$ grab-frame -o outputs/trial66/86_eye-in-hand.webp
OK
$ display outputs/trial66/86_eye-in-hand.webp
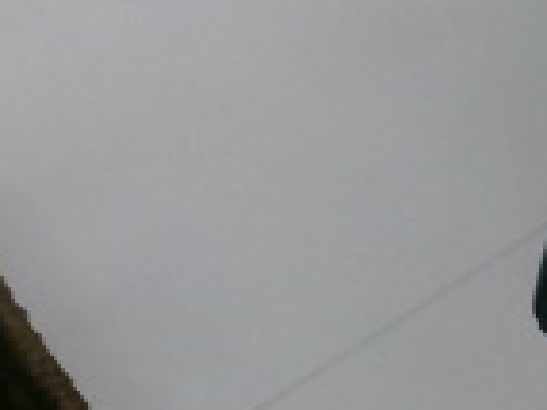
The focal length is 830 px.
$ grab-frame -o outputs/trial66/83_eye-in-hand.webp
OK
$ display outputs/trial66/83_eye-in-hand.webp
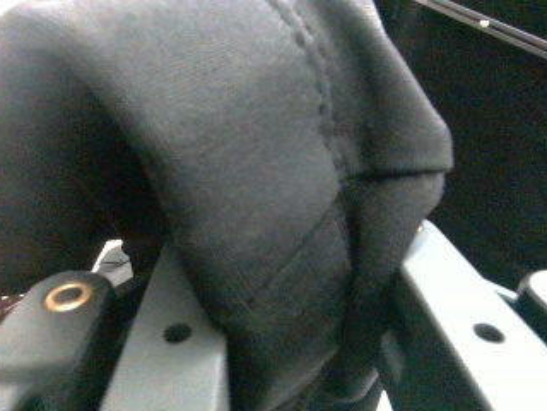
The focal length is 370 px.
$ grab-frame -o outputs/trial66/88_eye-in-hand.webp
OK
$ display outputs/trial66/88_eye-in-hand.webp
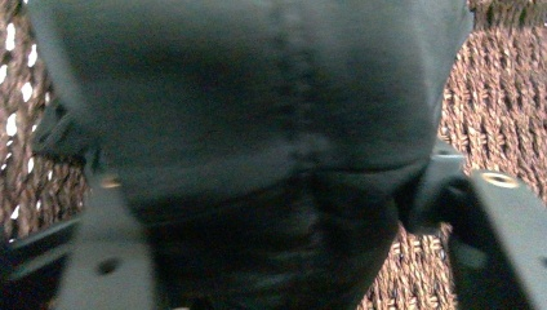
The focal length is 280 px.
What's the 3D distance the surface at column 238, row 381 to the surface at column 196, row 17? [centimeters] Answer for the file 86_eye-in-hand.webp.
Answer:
20.8 centimeters
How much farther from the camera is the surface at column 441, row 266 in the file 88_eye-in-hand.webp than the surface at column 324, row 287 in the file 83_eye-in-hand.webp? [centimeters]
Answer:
6.7 centimeters
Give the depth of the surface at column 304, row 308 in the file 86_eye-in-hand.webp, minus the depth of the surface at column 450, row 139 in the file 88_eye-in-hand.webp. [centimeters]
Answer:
18.5 centimeters
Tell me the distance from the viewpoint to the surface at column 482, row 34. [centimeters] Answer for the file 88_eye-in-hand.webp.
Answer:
15.6 centimeters
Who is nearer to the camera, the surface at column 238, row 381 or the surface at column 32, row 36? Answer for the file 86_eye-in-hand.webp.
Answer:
The surface at column 238, row 381
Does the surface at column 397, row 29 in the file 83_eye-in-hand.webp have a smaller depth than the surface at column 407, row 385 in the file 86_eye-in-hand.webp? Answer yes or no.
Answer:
No
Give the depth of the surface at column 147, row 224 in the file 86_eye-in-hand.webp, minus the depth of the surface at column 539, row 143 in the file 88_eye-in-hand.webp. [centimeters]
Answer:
18.8 centimeters
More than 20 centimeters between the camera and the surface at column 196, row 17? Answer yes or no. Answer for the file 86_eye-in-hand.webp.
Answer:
Yes
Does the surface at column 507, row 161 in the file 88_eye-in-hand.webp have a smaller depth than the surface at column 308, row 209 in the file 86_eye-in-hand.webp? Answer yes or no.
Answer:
Yes
